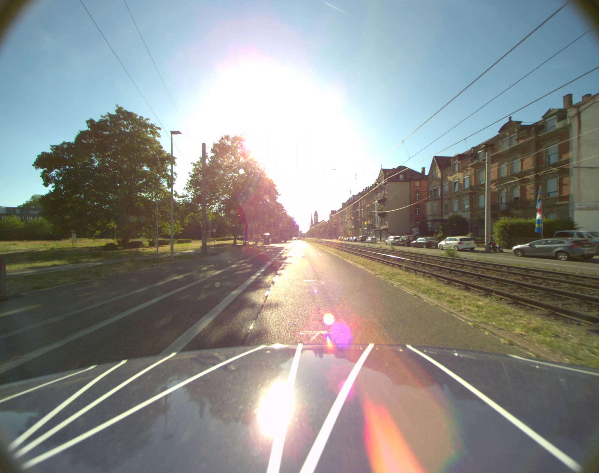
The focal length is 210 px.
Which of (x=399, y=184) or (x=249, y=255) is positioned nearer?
(x=249, y=255)

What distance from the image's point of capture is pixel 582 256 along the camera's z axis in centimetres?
1317

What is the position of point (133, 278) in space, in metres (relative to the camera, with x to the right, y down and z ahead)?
(-6.83, 1.63, 8.61)

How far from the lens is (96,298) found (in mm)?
5873

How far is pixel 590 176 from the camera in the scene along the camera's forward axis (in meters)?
21.6

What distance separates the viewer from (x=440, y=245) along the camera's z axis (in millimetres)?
25721

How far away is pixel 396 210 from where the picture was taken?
51691 mm

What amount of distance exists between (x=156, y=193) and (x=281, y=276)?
88.0ft

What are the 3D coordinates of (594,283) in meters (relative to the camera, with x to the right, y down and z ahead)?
(9.26, 1.42, 6.64)

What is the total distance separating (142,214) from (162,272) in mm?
17103

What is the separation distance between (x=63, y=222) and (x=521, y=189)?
5172cm

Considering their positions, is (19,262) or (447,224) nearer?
(19,262)

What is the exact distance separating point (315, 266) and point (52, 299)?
933 cm

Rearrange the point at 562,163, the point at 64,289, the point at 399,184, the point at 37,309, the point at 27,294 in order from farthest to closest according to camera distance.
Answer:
the point at 399,184 → the point at 562,163 → the point at 64,289 → the point at 27,294 → the point at 37,309

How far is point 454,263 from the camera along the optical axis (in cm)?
1197

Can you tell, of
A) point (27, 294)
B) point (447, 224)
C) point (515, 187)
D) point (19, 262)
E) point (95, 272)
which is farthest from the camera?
point (447, 224)

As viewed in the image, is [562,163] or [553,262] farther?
[562,163]

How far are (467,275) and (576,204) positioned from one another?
1034 inches

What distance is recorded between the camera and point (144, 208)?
23052 millimetres

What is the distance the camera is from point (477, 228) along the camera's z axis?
33.4m

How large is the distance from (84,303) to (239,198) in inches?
1070

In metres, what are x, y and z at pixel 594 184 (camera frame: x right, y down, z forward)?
(30.26, -5.56, 21.67)

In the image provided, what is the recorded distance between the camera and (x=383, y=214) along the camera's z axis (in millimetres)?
54774
